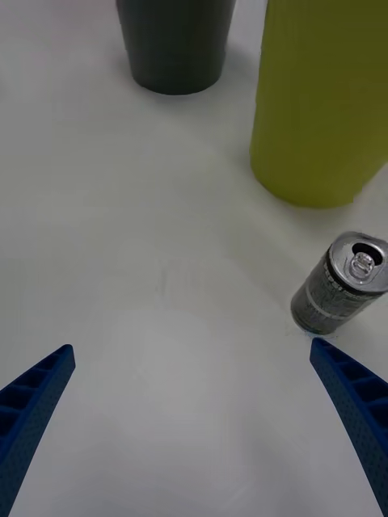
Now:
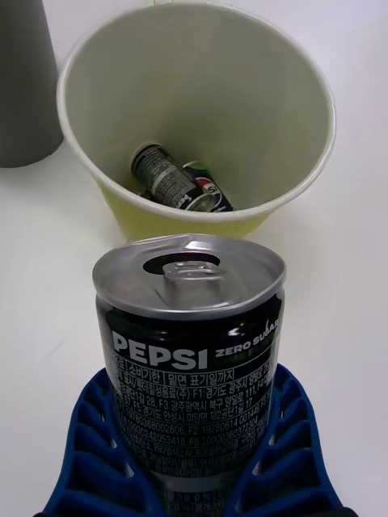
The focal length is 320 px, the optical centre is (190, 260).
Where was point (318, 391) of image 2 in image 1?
out of view
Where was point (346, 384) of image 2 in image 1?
out of view
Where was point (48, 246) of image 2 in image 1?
[174, 151]
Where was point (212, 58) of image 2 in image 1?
out of view
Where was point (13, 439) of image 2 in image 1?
[90, 282]
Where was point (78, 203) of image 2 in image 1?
[210, 128]
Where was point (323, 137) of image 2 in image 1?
out of view
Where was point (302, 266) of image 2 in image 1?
out of view
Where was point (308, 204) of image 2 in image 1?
out of view
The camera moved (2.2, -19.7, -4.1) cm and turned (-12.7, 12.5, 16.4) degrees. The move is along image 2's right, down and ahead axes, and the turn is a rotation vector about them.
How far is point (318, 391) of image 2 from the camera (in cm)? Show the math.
Same point in image 1: out of view, so can't triangulate
Depth by eye: about 38.9 cm
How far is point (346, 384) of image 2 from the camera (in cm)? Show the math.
Same point in image 1: out of view, so can't triangulate
Depth by eye: about 39.5 cm
